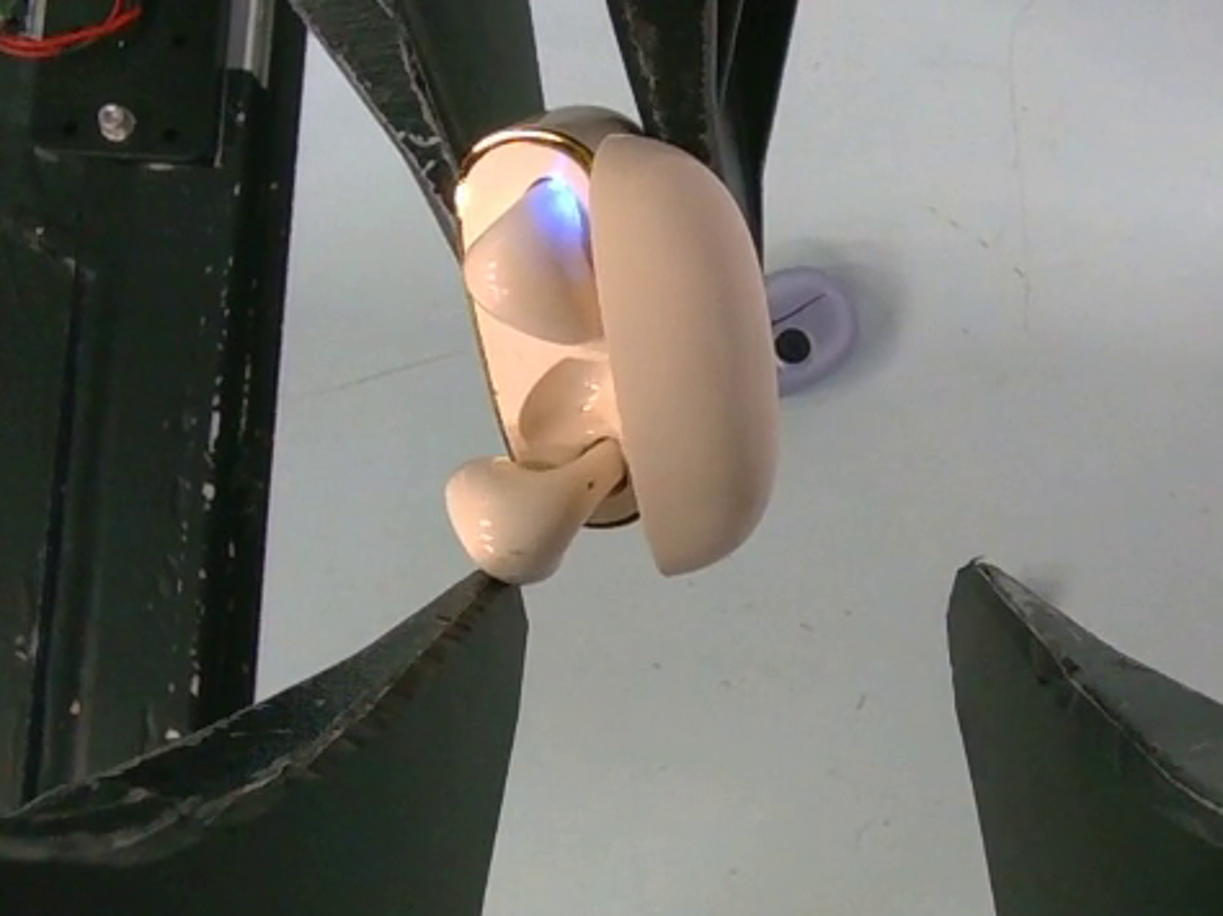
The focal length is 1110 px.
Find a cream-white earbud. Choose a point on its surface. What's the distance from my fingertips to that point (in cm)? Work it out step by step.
Where the fingertips would meet: pixel (738, 587), depth ≈ 14.9 cm
Cream-white earbud: pixel (517, 507), depth ≈ 13.5 cm
Forward = object depth − fingertip depth = 13.5 − 14.9 = -1.4 cm
Right of the fingertips ≈ -2.7 cm
Down from the fingertips ≈ -1.1 cm
Distance = √(forward² + right² + down²) = √((-1.4)² + (-2.7)² + (-1.1)²) = 3.2 cm
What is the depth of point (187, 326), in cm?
44.6
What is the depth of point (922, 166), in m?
0.48
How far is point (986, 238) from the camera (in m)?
0.48
